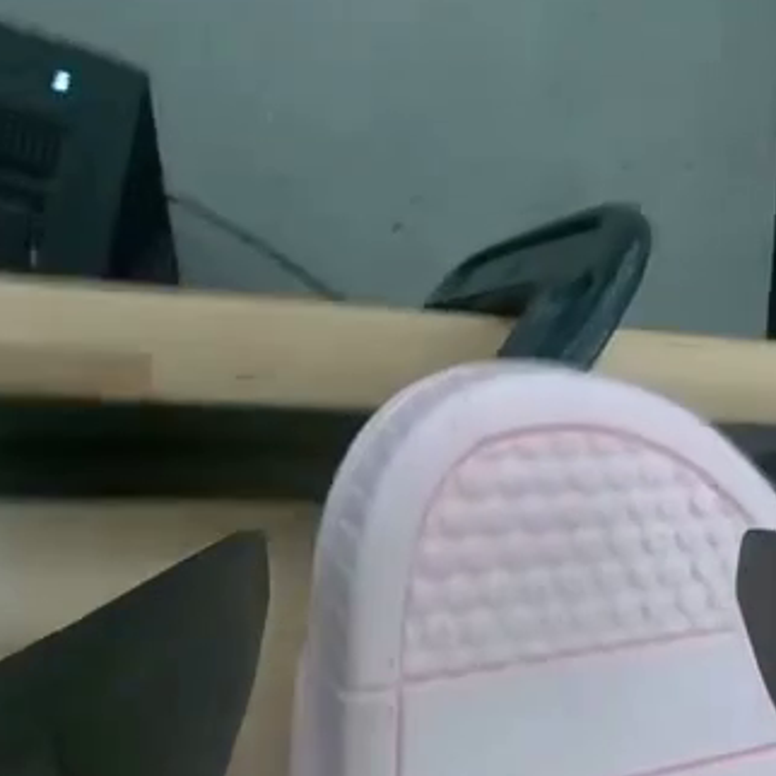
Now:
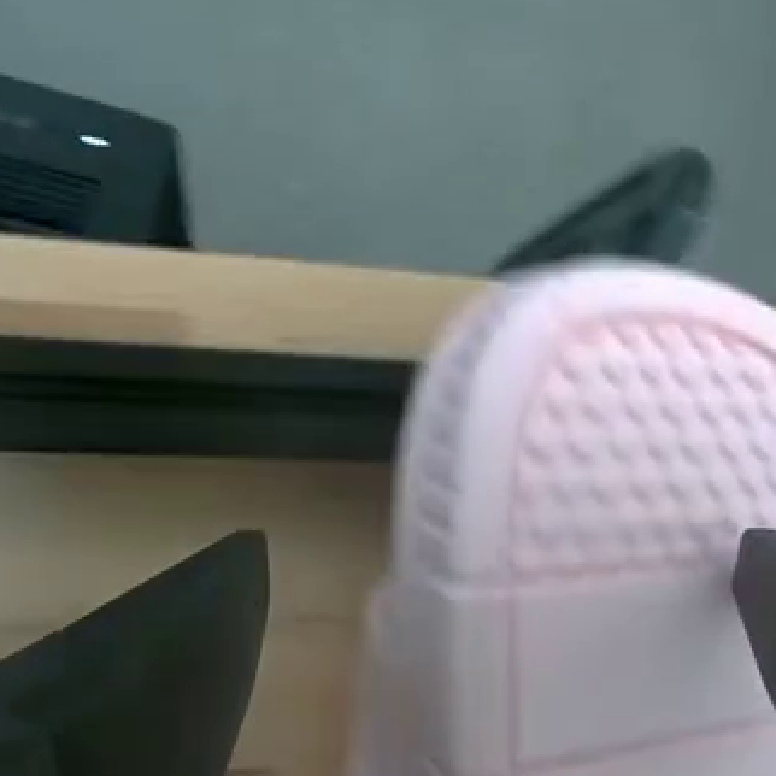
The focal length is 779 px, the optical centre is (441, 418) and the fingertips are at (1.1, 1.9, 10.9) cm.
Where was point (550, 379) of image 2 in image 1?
[445, 498]
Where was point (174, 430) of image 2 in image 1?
[141, 469]
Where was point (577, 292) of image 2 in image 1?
[476, 410]
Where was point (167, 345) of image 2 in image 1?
[130, 399]
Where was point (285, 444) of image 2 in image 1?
[242, 482]
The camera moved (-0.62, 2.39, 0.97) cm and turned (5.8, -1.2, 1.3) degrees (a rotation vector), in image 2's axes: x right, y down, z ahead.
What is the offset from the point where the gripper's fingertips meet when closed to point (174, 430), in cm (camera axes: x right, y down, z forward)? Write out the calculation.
In image 1: (141, 469)
Lens distortion: small
With the camera's turn undone = (141, 469) rotated by (-5.8, 1.2, -1.3) degrees = (158, 555)
Parallax in y = 555 - 430 = 125 px
Pixels from centre = 555 - 418 = 137 px
Depth = (focal length * move down - pixels from centre * move ahead) / parallax = (779 * 2.39 - 137 * 0.97) / 125 = (1861.81 - 132.89) / 125 = 1728.92 / 125 = 13.8 cm
Right of the camera = (x - centre x) * depth / focal length = (174 - 441) * 13.8 / 779 = -4.7 cm
Down from the camera = (y - centre y) * depth / focal length = (430 - 418) * 13.8 / 779 = 0.2 cm
From the fingertips = (right, down, depth) - fingertips = (-4.7, 0.2, 13.8) - (1.1, 1.9, 10.9) = (-5.8, -1.7, 2.9) cm
Between the fingers? no
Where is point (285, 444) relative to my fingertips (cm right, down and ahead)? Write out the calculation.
In image 1: (242, 482)
Lens distortion: small
With the camera's turn undone = (242, 482) rotated by (-5.8, 1.2, -1.3) degrees = (259, 566)
Parallax in y = 566 - 444 = 122 px
Pixels from centre = 566 - 418 = 148 px
Depth = (focal length * move down - pixels from centre * move ahead) / parallax = (779 * 2.39 - 148 * 0.97) / 122 = (1861.81 - 143.56) / 122 = 1718.25 / 122 = 14.1 cm
Right of the camera = (x - centre x) * depth / focal length = (285 - 441) * 14.1 / 779 = -2.8 cm
Down from the camera = (y - centre y) * depth / focal length = (444 - 418) * 14.1 / 779 = 0.5 cm
From the fingertips = (right, down, depth) - fingertips = (-2.8, 0.5, 14.1) - (1.1, 1.9, 10.9) = (-3.9, -1.4, 3.2) cm
Between the fingers? no
